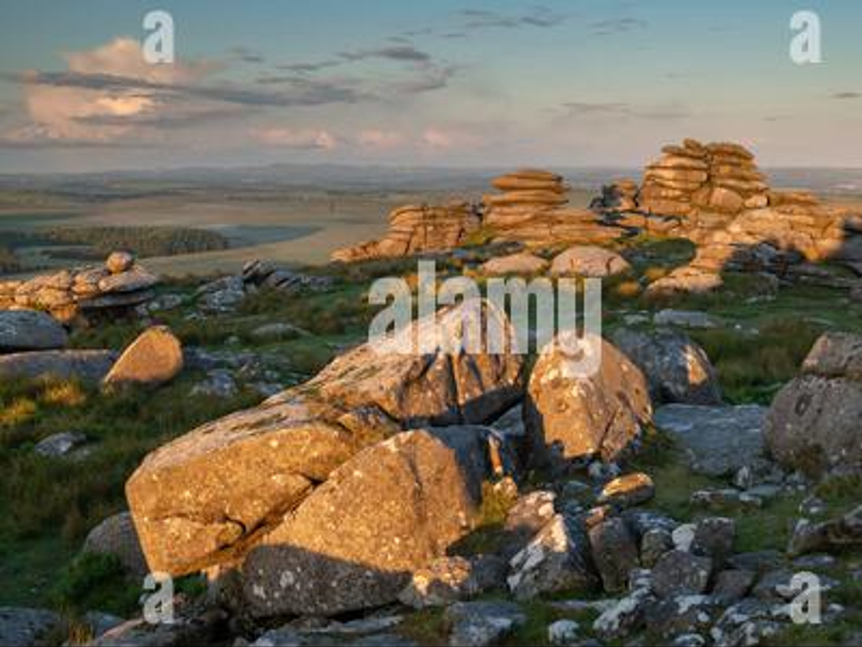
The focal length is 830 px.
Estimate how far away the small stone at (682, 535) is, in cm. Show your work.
Edge pixels: (684, 523), (684, 551)
Real size: about 30.1 cm
Apparent size = 551 - 523 = 28 px
Distance = focal length * real size / apparent size = 830 * 30.1 / 28 = 892.2 cm
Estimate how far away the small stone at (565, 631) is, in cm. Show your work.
Edge pixels: (546, 631), (579, 631)
Real size: about 29.3 cm
Apparent size = 579 - 546 = 33 px
Distance = focal length * real size / apparent size = 830 * 29.3 / 33 = 736.9 cm
